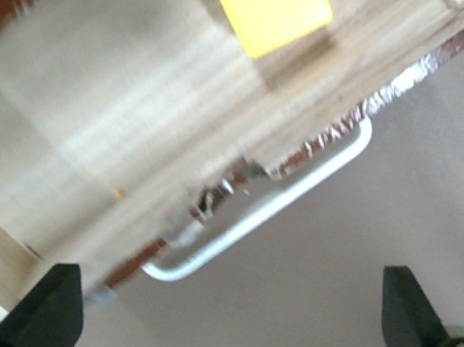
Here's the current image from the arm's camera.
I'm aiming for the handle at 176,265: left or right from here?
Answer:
left
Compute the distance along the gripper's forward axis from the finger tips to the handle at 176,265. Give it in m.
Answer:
0.169 meters
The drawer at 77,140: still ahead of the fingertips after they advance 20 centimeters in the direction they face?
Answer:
no
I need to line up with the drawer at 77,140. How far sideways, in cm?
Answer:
left: 10.6 centimeters
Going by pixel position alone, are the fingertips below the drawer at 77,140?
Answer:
yes
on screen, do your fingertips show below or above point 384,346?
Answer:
above
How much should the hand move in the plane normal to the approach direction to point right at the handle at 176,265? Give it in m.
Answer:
left: 0.048 meters; down: 0.063 meters
